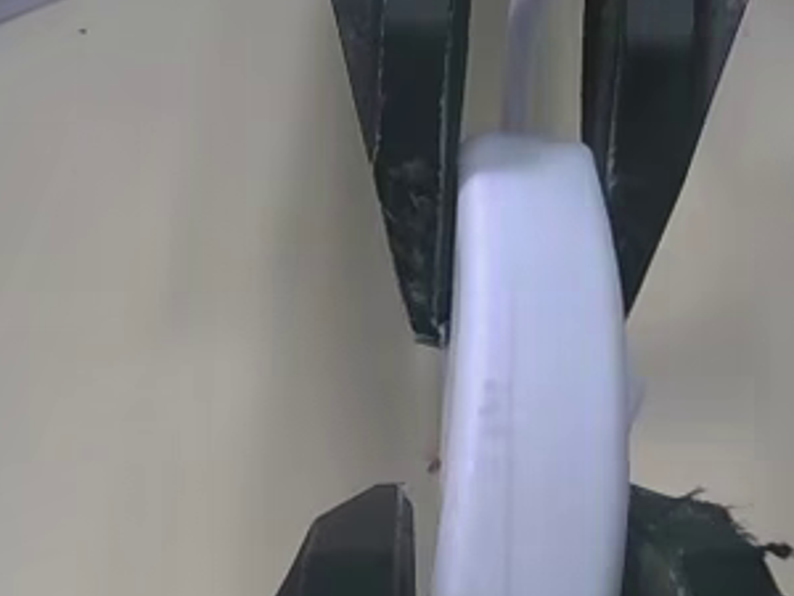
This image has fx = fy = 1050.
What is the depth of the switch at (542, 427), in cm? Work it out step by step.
Physical size: about 1.4 cm
Endpoints: (445, 419), (627, 434)
Size in pixels = sqrt((627 - 445)^2 + (434 - 419)^2) = 183 px
Distance = focal length * physical size / size in pixels = 1050 * 1.4 / 183 = 8.0 cm
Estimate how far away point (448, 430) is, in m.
0.080
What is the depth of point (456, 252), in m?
0.093
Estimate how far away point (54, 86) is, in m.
0.266
